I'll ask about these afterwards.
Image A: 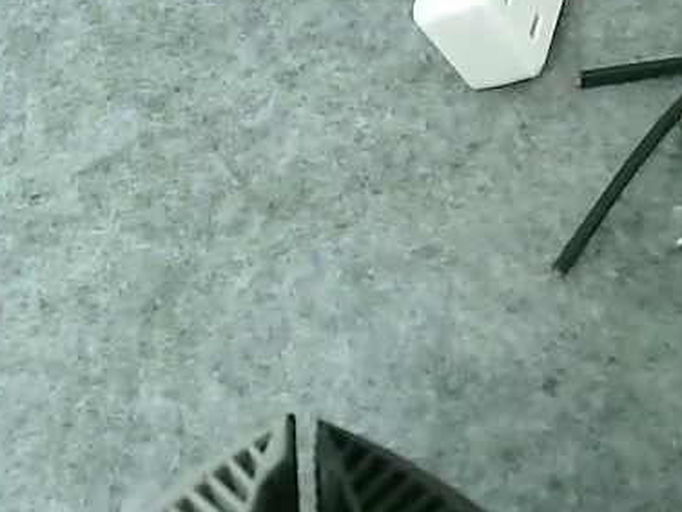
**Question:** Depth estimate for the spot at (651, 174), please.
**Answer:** 0.162 metres.

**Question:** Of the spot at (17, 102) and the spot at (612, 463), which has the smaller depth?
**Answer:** The spot at (612, 463).

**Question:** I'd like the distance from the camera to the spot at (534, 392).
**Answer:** 0.155 metres.

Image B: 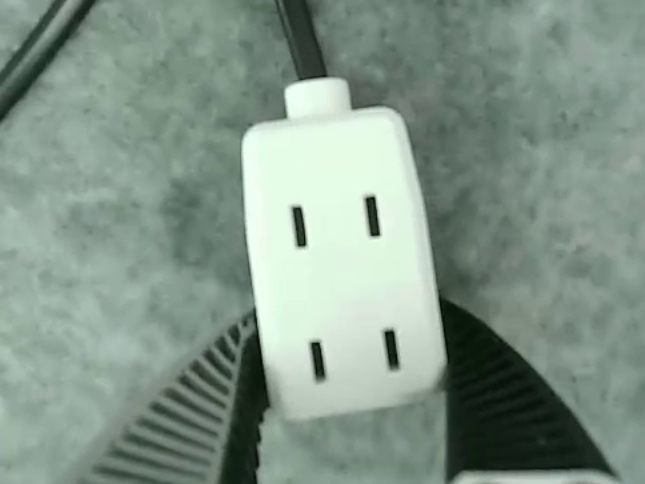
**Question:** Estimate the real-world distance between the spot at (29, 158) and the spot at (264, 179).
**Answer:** 0.056 metres.

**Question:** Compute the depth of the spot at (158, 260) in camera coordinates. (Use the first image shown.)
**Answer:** 0.171 metres.

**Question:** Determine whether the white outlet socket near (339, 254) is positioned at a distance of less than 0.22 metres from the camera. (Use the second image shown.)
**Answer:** Yes.

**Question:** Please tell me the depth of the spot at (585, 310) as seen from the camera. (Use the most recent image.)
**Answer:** 0.137 metres.

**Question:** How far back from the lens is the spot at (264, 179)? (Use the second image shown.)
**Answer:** 0.101 metres.

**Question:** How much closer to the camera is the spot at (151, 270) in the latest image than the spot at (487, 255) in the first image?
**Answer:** 0.030 metres.

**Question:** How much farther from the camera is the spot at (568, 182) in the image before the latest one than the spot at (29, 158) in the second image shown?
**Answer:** 0.039 metres.

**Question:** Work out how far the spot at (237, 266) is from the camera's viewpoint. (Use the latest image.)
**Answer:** 0.132 metres.

